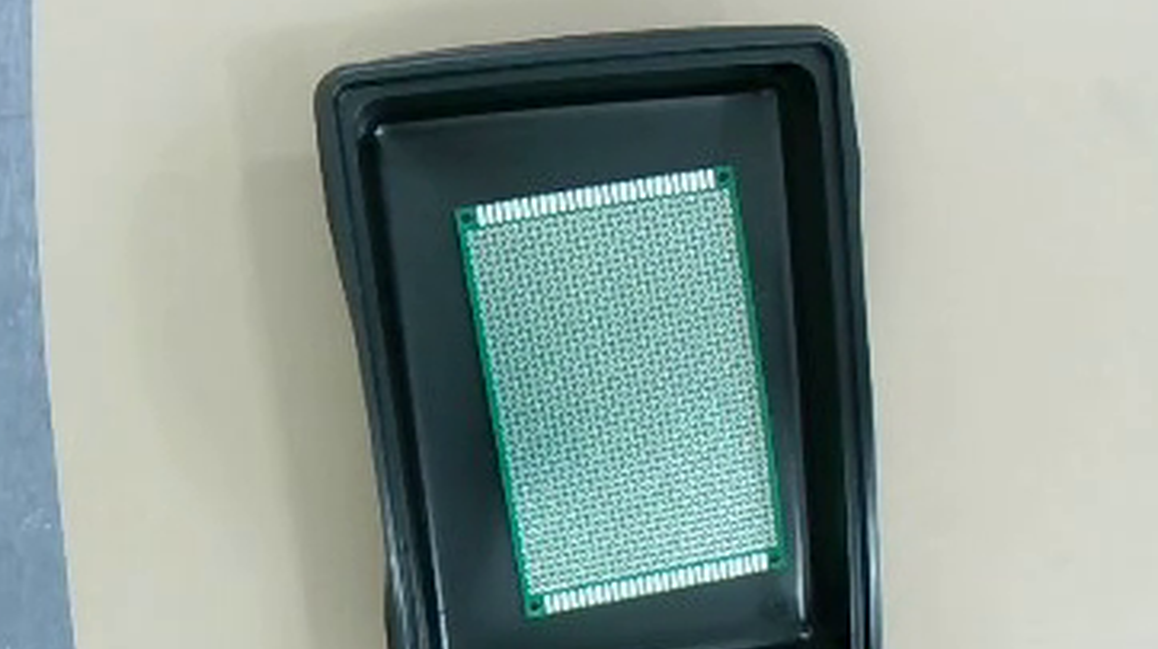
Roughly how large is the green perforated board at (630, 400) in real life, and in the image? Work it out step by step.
Physical span ≈ 11.9 cm
Endpoints: (593, 187), (663, 591)
Apparent span = sqrt((663 - 593)^2 + (591 - 187)^2) = 410 px
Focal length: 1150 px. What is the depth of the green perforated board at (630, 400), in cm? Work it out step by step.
Depth = focal length * physical span / apparent span = 1150 * 11.9 / 410 = 33.4 cm
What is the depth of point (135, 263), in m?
0.314
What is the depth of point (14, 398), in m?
1.180
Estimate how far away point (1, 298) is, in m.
1.157
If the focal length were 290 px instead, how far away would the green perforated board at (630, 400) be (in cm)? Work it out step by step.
Depth = focal length * physical span / apparent span = 290 * 11.9 / 410 = 8.4 cm
